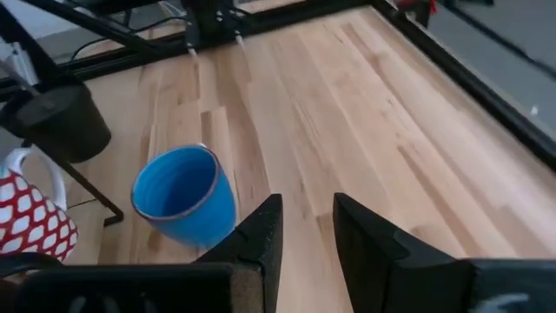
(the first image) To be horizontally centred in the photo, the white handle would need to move right.
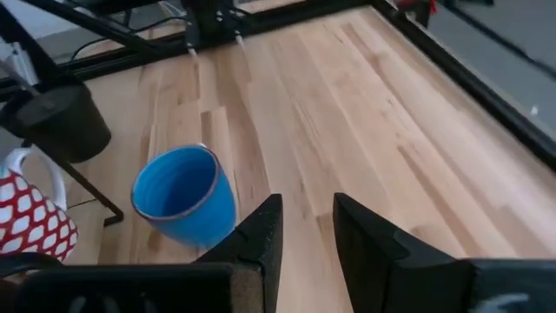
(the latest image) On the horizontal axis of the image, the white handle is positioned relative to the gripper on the left.
